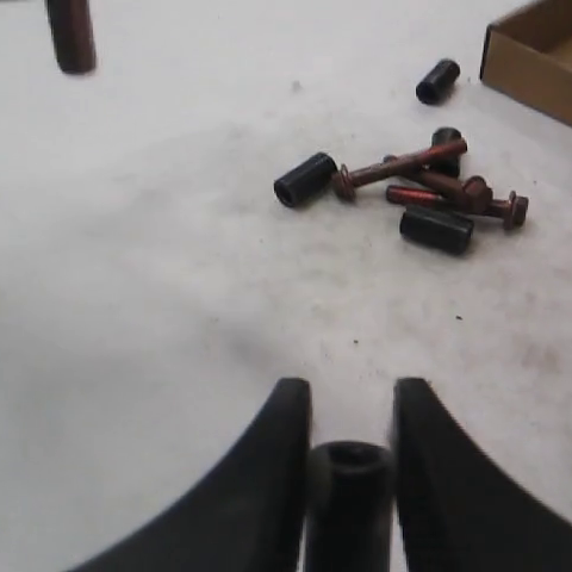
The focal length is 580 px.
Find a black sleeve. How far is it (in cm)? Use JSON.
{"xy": [348, 477], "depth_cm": 10.1}
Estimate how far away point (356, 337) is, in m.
0.258
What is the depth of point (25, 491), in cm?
21.1
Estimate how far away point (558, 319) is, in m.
0.264
